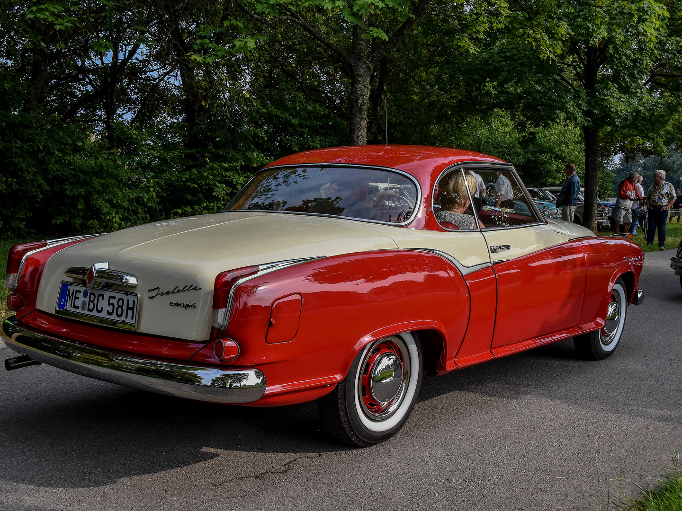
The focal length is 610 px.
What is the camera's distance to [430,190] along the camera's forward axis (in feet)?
12.6

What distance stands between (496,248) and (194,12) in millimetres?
11536

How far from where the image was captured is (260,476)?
115 inches

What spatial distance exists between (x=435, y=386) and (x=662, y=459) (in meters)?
1.58

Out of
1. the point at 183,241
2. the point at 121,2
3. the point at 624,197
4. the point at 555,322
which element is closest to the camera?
the point at 183,241

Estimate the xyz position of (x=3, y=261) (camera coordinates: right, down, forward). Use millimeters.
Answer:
(-4813, 91, 8699)

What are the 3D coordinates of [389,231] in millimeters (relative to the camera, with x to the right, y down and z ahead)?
(281, -141, 3527)

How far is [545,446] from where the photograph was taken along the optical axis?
3.36 m

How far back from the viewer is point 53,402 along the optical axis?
3.83m

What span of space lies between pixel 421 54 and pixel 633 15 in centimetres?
649

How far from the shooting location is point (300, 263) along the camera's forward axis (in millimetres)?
2874

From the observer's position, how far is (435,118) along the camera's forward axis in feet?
64.6

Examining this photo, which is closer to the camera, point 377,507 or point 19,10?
point 377,507

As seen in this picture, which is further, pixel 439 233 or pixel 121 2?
pixel 121 2

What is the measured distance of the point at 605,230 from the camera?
83.3ft

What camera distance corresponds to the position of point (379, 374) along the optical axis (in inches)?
129

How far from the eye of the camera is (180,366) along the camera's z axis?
2.68 metres

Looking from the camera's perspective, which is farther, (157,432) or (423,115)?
(423,115)

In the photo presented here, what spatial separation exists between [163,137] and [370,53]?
5906 millimetres

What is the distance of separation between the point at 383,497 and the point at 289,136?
47.7 ft

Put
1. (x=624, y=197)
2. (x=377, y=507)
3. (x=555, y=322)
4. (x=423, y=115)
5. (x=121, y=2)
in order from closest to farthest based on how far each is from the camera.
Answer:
(x=377, y=507) < (x=555, y=322) < (x=121, y=2) < (x=624, y=197) < (x=423, y=115)

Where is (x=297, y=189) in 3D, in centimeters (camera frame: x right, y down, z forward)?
(-29, -45, 413)

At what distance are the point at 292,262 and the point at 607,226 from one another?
25.5 meters
